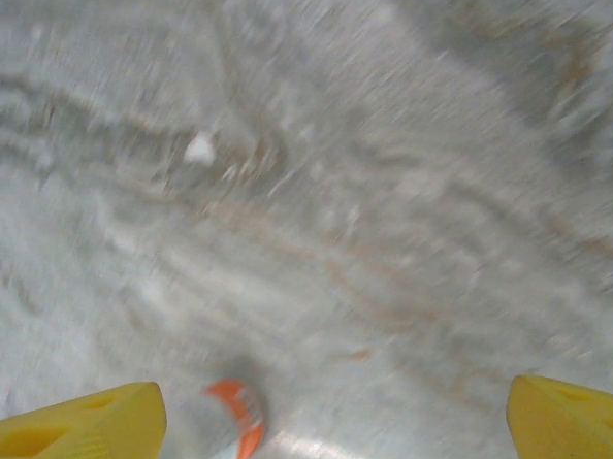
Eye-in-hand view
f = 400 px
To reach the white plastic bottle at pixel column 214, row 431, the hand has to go left.
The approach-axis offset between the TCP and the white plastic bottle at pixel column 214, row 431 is 5.6 cm.
